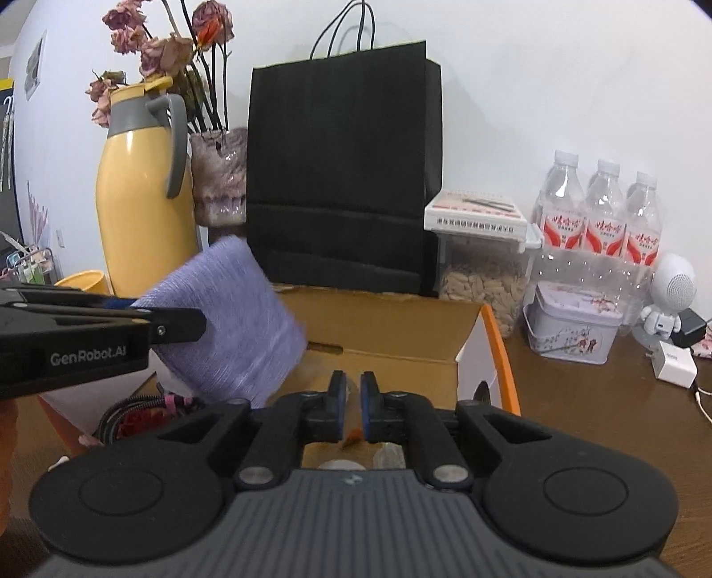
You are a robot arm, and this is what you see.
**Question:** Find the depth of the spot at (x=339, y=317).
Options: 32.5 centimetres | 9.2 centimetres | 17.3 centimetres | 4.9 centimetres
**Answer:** 32.5 centimetres

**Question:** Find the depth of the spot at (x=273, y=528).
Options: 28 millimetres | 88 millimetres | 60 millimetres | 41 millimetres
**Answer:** 41 millimetres

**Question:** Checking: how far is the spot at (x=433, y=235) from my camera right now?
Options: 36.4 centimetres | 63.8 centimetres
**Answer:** 36.4 centimetres

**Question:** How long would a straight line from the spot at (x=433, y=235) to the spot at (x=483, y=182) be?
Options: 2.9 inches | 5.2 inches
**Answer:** 5.2 inches

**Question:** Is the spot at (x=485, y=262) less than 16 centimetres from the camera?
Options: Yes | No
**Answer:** No

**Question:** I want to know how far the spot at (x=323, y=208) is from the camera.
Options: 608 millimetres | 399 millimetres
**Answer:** 399 millimetres

